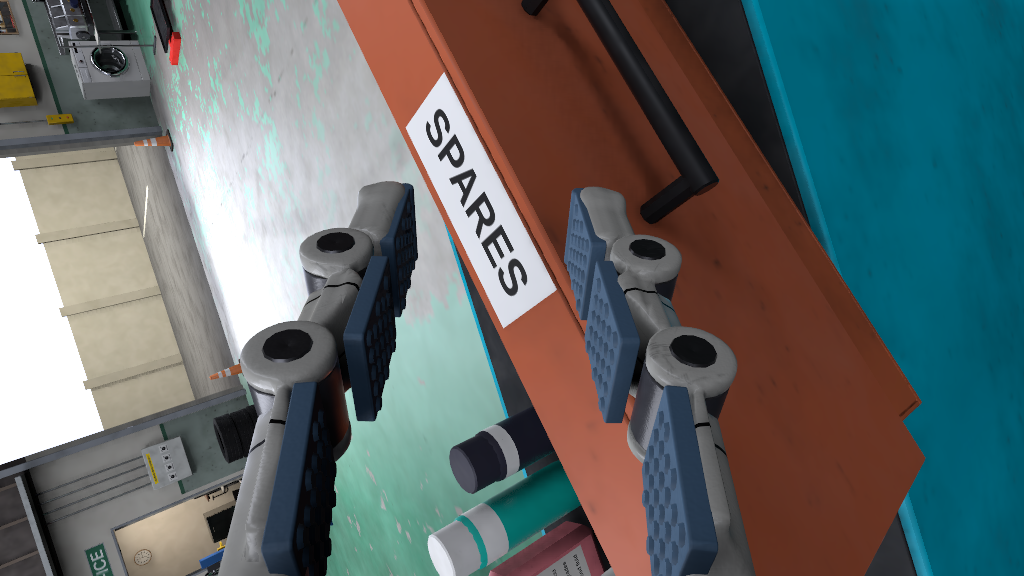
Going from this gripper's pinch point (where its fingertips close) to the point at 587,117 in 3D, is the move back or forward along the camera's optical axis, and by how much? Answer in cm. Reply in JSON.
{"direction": "forward", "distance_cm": 13.0}

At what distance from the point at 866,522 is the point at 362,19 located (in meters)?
0.314

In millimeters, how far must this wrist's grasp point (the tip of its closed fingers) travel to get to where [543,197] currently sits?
88

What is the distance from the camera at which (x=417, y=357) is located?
350.3 centimetres

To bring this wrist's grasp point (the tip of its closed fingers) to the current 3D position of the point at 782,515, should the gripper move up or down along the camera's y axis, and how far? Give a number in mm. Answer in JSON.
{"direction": "down", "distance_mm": 92}

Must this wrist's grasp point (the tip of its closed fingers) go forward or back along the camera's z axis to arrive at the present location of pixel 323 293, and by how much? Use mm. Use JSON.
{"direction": "back", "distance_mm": 29}

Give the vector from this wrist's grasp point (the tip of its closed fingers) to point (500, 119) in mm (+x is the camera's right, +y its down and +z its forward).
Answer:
(0, -60, 89)

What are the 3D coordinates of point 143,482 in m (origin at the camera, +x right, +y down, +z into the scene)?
(-5.197, 2.743, 8.177)

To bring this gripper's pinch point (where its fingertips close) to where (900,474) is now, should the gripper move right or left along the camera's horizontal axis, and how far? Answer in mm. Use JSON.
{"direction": "right", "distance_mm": 198}

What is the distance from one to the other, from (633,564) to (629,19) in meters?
0.305

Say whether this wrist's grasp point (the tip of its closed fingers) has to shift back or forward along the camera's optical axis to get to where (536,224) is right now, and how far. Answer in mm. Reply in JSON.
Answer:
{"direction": "forward", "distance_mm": 74}

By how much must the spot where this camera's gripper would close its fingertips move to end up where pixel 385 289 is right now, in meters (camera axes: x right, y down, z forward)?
(-0.021, 0.007, -0.024)

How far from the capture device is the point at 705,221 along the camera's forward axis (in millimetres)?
291

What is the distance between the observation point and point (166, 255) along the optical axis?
42.070 ft

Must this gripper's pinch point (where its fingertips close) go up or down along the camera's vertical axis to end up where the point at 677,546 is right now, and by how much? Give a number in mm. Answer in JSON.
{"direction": "down", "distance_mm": 41}

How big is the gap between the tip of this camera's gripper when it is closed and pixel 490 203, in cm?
9.2

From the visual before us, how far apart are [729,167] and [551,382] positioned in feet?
0.643

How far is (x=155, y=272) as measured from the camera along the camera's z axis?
16.070 meters

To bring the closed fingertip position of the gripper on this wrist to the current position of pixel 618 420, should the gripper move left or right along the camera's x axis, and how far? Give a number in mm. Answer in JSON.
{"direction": "right", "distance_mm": 25}

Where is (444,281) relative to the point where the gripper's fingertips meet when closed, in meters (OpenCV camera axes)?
(-0.343, -0.027, 2.848)
